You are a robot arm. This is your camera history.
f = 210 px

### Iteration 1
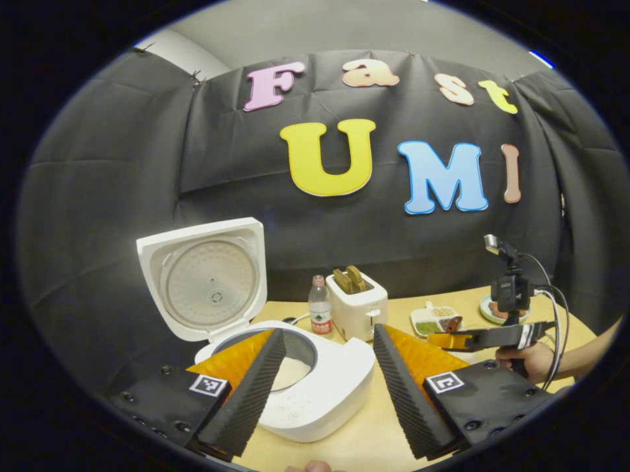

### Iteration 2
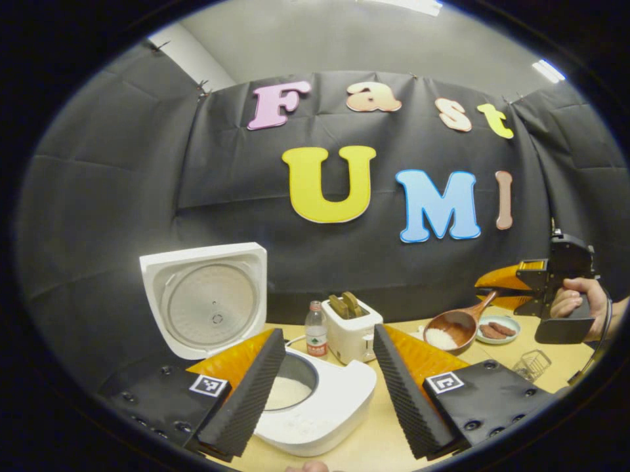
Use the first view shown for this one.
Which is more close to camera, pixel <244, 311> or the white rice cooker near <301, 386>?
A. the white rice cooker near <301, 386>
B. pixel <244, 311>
A.
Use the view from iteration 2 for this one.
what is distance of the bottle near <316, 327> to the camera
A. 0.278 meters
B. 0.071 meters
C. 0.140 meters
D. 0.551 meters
D.
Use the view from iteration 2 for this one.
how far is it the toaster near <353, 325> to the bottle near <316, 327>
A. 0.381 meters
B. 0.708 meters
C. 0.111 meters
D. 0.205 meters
C.
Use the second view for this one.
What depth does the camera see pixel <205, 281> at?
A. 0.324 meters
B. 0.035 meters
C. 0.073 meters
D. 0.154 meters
A.
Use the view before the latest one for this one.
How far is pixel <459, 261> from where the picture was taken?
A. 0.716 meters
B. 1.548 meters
A.
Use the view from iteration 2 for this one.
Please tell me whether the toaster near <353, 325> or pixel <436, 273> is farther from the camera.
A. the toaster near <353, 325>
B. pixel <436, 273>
B.
